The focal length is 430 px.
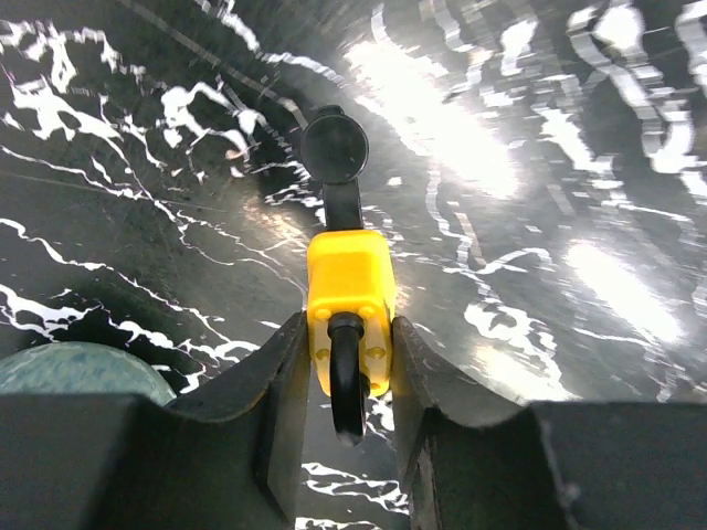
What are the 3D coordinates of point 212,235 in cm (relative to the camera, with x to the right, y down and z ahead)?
(-7.0, -1.6, 21.2)

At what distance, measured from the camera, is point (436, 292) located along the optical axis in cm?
24.4

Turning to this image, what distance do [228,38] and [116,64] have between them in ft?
0.153

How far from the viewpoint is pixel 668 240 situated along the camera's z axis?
249 mm

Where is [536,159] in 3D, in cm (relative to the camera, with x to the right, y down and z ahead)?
(9.1, -5.5, 21.6)

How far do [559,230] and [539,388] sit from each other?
11.6 cm

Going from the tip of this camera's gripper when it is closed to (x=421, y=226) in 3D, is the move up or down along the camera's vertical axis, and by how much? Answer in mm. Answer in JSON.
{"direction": "up", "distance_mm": 41}

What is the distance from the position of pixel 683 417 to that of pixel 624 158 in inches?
9.11

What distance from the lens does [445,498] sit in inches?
2.42

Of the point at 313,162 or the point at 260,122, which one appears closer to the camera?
the point at 313,162

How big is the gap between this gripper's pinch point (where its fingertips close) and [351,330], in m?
0.029

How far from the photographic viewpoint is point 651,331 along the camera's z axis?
28.0 cm

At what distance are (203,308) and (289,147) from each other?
9.7 cm

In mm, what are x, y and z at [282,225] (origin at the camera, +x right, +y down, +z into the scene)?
(-36, -21, 214)

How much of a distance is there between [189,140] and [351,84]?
0.250 feet

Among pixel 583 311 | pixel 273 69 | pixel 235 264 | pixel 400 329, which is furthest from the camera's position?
pixel 583 311

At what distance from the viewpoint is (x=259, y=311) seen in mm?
235

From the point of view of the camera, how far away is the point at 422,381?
0.287ft

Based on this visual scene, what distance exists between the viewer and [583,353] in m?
0.281

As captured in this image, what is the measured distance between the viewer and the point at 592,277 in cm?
25.4

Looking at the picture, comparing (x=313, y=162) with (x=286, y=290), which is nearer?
(x=313, y=162)

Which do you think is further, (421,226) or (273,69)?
(421,226)

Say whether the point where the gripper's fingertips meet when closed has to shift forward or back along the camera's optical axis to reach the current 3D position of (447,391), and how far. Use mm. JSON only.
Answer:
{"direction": "back", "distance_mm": 68}

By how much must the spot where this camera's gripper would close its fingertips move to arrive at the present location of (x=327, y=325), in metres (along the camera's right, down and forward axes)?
(-0.006, -0.003, -0.024)

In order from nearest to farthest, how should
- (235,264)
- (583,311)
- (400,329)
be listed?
(400,329)
(235,264)
(583,311)

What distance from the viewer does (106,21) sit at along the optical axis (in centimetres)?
16.7

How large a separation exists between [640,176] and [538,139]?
0.065 meters
